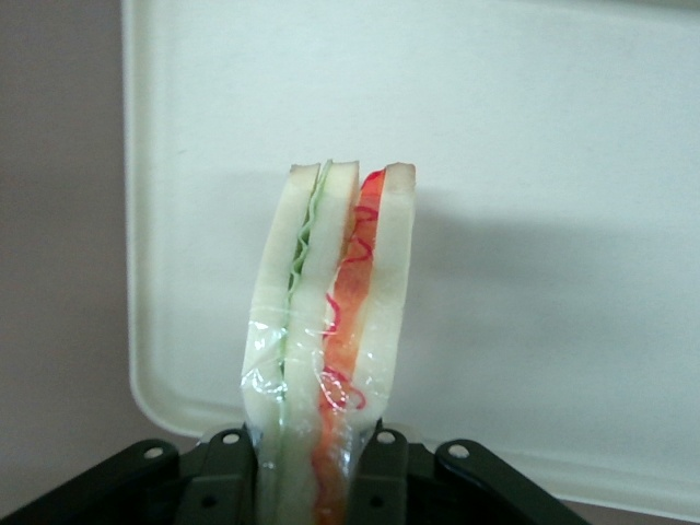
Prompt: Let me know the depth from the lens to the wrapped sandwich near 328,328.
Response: Looks like 4.6 inches.

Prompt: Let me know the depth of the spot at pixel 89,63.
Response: Looks like 8.5 inches.

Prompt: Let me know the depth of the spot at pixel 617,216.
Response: Looks like 8.4 inches.

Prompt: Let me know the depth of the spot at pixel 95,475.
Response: Looks like 4.0 inches.

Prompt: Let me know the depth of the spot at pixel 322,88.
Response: Looks like 8.2 inches.

